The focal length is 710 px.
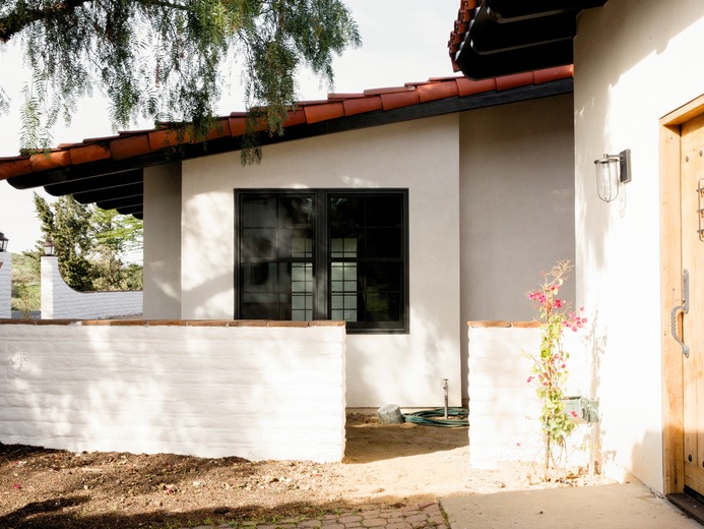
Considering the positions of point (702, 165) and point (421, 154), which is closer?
point (702, 165)

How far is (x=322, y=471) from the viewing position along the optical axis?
5.24 metres

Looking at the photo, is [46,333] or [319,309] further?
[319,309]

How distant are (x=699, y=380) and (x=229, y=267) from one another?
500cm

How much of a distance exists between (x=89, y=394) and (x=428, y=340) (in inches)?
134

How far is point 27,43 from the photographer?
5.23 m

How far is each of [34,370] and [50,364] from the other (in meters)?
0.16

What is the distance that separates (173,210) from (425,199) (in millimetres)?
3075

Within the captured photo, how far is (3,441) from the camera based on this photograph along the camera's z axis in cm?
586

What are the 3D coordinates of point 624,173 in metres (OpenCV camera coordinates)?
(1.68, -0.56, 4.36)

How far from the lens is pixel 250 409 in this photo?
18.0ft

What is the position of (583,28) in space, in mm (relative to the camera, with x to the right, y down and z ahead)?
(1733, -1759, 5294)

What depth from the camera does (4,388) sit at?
5.86 metres

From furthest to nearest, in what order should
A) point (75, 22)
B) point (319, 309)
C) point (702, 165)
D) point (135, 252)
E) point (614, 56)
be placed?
point (135, 252)
point (319, 309)
point (75, 22)
point (614, 56)
point (702, 165)

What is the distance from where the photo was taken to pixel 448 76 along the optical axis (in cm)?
723

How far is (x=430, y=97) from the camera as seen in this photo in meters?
7.24

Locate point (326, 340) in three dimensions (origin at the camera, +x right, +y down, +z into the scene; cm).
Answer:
(-19, 57, 539)

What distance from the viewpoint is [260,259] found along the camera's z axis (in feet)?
24.7

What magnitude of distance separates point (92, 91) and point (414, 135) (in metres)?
3.36

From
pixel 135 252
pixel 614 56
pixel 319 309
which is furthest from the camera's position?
pixel 135 252

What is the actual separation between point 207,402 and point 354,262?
8.34 ft

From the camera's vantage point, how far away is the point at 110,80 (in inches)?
218

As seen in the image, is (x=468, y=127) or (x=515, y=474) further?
(x=468, y=127)
